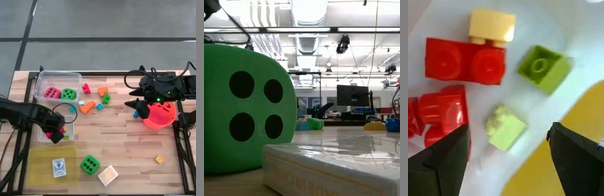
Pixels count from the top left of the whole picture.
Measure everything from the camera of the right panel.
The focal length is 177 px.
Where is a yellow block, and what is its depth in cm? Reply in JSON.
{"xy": [491, 24], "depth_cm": 12.4}
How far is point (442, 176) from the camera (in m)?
0.064
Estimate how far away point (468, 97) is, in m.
0.169
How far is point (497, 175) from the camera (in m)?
0.202
